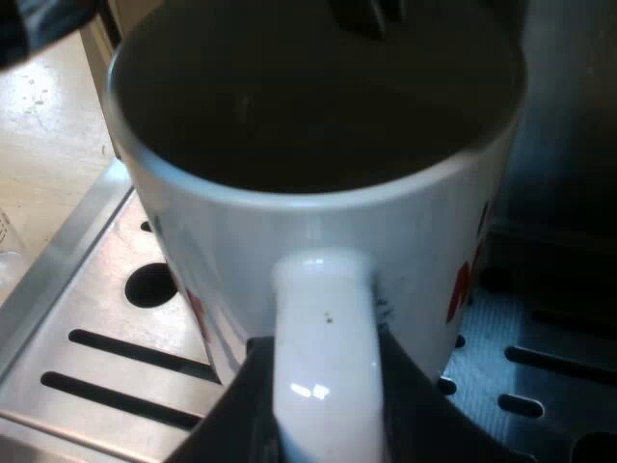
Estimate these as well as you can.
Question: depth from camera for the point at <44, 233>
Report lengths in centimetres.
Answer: 28.9 centimetres

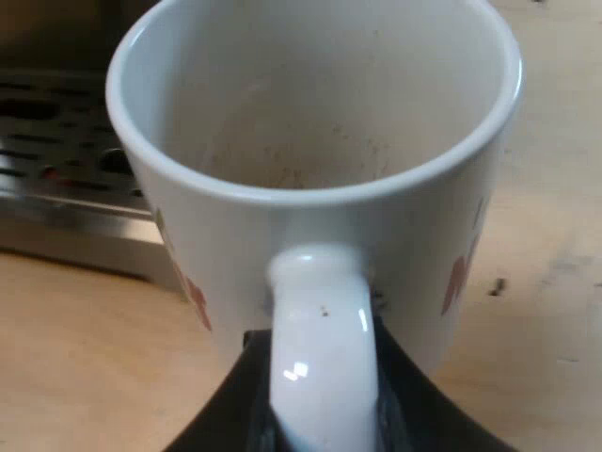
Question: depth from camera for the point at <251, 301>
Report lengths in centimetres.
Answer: 12.1 centimetres

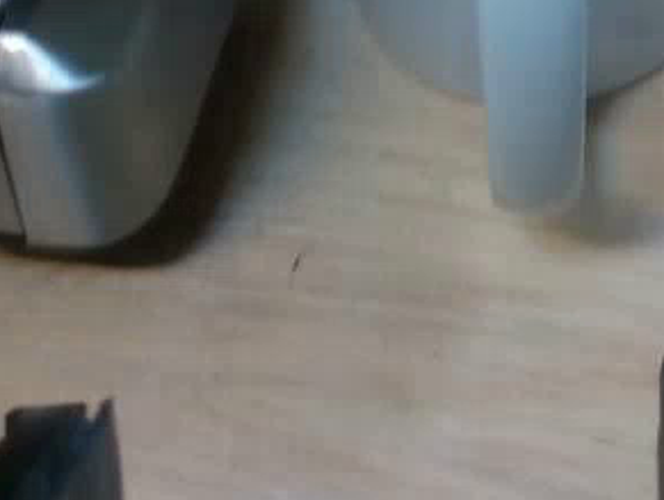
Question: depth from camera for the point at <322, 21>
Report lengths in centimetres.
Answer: 30.0 centimetres

